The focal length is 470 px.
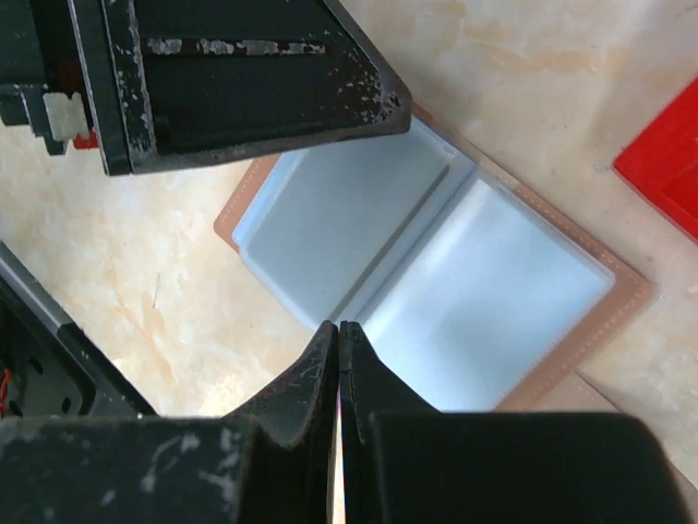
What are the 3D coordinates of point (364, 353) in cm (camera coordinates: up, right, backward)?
(-2.2, 0.4, -11.2)

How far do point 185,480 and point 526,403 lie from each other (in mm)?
173

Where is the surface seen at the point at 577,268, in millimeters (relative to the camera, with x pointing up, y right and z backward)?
(-2, 83, -169)

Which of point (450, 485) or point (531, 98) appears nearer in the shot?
point (450, 485)

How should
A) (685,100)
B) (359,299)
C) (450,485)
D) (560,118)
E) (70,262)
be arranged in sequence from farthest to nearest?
(70,262), (359,299), (560,118), (685,100), (450,485)

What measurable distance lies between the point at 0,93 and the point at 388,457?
102 mm

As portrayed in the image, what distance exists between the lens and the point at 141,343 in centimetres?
26.8

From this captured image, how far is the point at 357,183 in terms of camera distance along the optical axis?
7.58 inches

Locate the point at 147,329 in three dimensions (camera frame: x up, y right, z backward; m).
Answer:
(-0.038, -0.113, -0.265)

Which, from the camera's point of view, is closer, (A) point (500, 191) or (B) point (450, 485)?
(B) point (450, 485)

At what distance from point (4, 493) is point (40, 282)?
32.4 cm

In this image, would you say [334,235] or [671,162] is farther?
[334,235]

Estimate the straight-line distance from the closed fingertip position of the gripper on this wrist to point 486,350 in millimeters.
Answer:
69

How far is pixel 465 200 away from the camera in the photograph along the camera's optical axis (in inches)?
7.28

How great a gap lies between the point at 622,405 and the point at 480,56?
0.456ft

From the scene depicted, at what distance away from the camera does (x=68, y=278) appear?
0.292 m

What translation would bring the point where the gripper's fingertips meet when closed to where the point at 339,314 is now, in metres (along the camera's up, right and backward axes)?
(-0.001, -0.002, -0.050)

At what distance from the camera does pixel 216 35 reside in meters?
0.104

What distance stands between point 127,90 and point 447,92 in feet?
0.430

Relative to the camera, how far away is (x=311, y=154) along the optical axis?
204 mm

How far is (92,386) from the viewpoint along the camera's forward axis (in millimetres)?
284

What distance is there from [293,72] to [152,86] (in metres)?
0.035

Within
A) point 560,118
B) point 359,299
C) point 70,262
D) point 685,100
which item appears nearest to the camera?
point 685,100

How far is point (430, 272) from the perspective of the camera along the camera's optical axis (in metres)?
0.193

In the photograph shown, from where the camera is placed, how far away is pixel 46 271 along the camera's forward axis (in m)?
0.300

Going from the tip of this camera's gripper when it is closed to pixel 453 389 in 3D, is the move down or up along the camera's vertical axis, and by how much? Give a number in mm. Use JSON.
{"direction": "down", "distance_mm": 30}

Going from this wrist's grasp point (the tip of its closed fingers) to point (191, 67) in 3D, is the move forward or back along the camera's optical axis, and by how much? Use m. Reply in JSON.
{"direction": "back", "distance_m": 0.046}
